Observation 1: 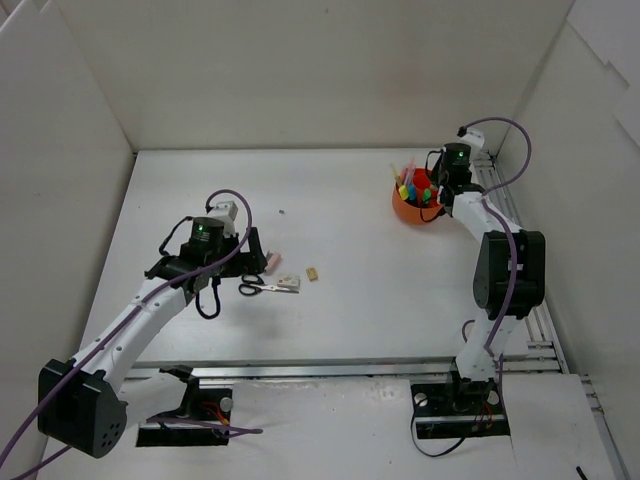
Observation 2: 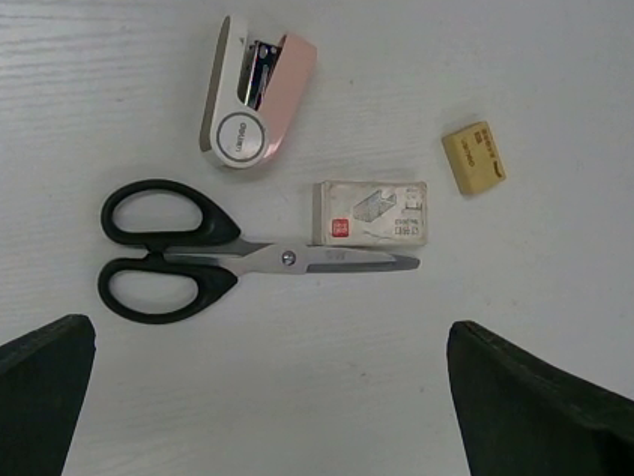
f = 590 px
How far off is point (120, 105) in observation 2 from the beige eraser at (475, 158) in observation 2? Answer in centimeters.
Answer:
17.2 centimetres
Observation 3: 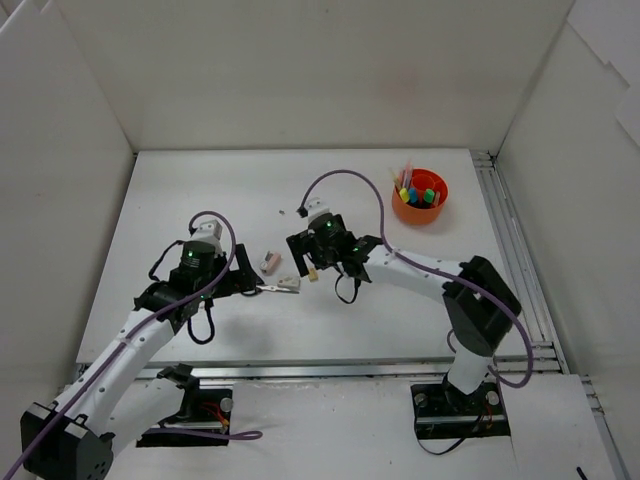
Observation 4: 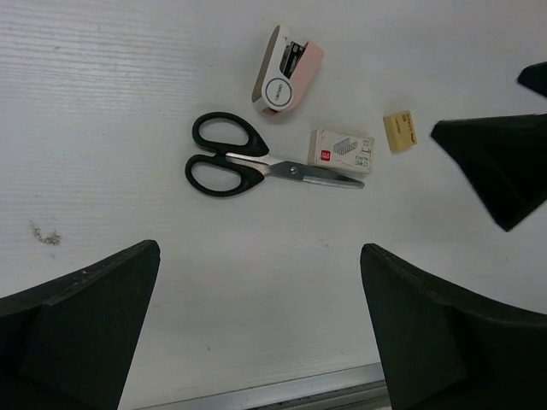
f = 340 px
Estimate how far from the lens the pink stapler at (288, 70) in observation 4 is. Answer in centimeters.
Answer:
25.4 centimetres
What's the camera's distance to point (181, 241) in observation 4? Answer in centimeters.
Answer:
25.8 centimetres
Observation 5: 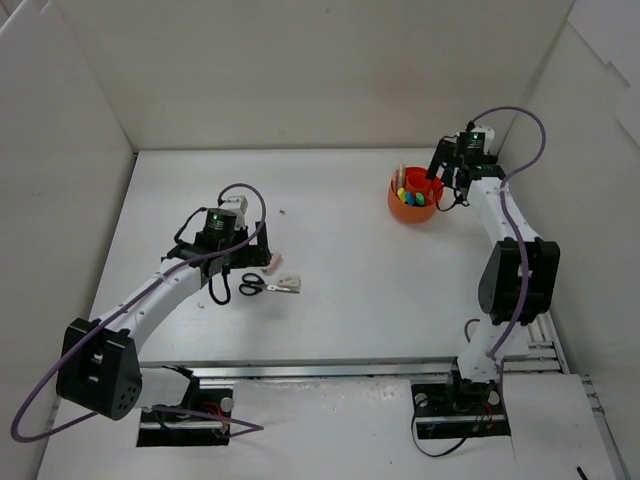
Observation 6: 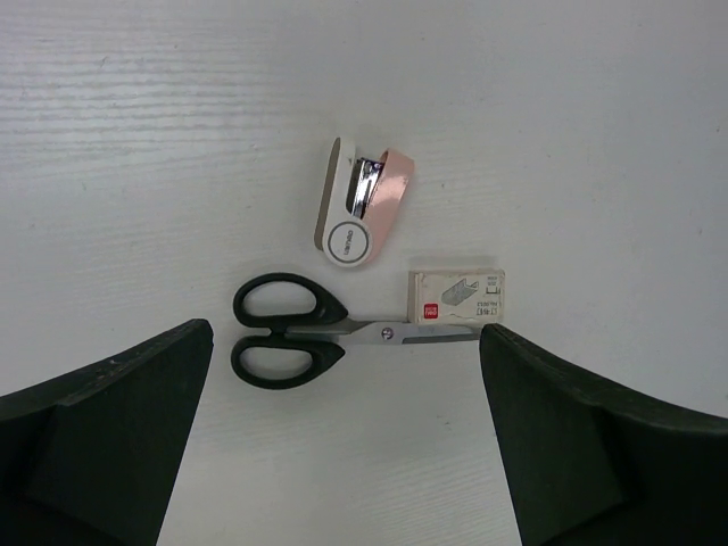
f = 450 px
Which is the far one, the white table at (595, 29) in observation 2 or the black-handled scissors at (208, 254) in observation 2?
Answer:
the white table
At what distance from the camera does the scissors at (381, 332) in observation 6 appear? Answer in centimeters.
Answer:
25.6 centimetres
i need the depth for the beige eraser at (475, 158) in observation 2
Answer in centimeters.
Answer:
30.1 centimetres
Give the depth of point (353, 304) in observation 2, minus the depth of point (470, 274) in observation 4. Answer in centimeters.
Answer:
-5.8 centimetres
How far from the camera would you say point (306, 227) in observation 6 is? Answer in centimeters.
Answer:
24.1 centimetres
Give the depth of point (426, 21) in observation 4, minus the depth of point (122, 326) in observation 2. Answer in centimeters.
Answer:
4.9 centimetres
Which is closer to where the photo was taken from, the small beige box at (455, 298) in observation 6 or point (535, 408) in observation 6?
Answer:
point (535, 408) in observation 6
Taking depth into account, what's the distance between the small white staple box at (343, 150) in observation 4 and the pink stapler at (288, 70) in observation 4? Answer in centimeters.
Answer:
7.7 centimetres
